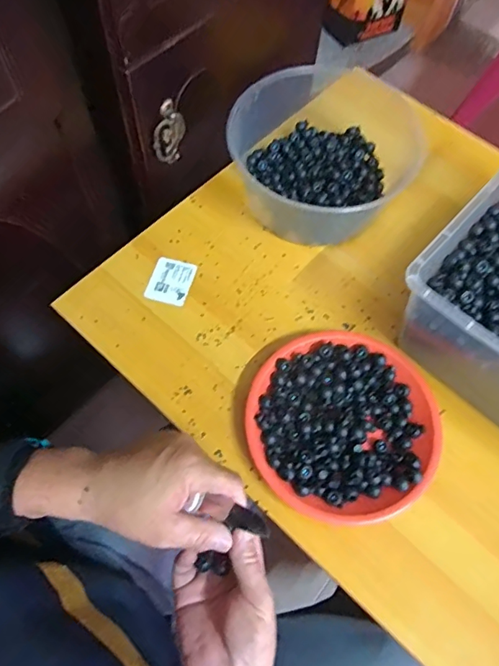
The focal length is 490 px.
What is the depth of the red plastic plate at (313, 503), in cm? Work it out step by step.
Edge pixels: (244, 429), (442, 429)
Real span ≈ 21.1 cm
Span in pixels = 442 - 244 = 198 px
Depth = focal length × real span / span in pixels = 490 × 21.1 / 198 = 52.2 cm
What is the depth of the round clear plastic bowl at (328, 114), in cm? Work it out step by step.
Edge pixels: (228, 151), (427, 151)
Real span ≈ 26.1 cm
Span in pixels = 427 - 228 = 199 px
Depth = focal length × real span / span in pixels = 490 × 26.1 / 199 = 64.3 cm
